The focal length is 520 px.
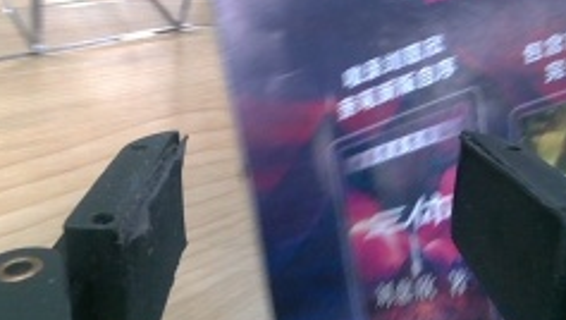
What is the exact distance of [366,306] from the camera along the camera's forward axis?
141mm

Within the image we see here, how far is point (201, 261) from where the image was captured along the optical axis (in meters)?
0.197

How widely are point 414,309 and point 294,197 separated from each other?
0.045 metres

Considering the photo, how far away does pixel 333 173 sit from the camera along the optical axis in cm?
13.5

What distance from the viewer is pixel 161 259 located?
83 millimetres

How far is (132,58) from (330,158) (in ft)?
0.548

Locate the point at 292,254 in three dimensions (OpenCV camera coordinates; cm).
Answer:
(0.2, 2.5, 13.7)

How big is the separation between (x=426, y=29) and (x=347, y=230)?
0.055 meters

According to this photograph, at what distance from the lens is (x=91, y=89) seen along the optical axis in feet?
0.791

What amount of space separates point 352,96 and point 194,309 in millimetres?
99

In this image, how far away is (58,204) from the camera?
0.195m

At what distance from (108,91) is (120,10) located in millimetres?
73

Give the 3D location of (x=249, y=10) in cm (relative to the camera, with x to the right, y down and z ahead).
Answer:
(-0.8, -3.7, 12.6)

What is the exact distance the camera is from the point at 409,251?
139 millimetres

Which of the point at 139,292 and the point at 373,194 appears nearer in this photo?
the point at 139,292

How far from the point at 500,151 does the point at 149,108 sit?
0.608 feet

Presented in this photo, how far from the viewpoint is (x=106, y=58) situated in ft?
0.849

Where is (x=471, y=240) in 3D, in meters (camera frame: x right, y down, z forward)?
(0.034, 0.014, 0.094)

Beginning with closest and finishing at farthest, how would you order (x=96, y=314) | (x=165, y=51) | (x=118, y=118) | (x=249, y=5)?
(x=96, y=314), (x=249, y=5), (x=118, y=118), (x=165, y=51)

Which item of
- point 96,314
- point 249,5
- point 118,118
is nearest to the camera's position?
point 96,314

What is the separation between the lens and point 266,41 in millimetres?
127

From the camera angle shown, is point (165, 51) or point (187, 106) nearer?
point (187, 106)

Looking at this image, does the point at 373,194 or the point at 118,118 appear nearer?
the point at 373,194
